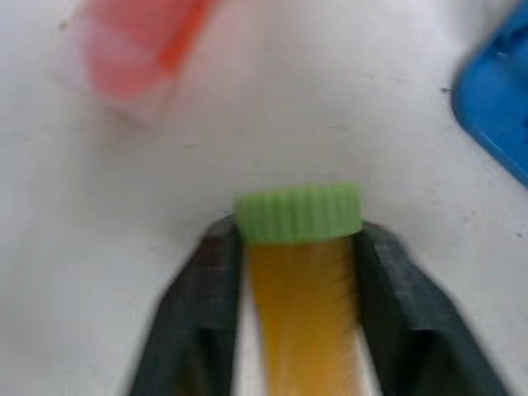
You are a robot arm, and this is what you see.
**Hey, how wide's the dark green ribbed cap (inches)?**
About 0.6 in

**How long is the dark green ribbed cap, as best you can tell (inches)?**
About 1.3 in

**How much is the distance from the yellow test tube near (295, 228) to the dark green ribbed cap near (305, 214) (inches)?**
About 0.2 in

**Give the depth of the yellow test tube relative to the camera. In inches, please.**
About 3.2 in

**distance camera the dark green ribbed cap
In inches, please.**
About 3.2 in

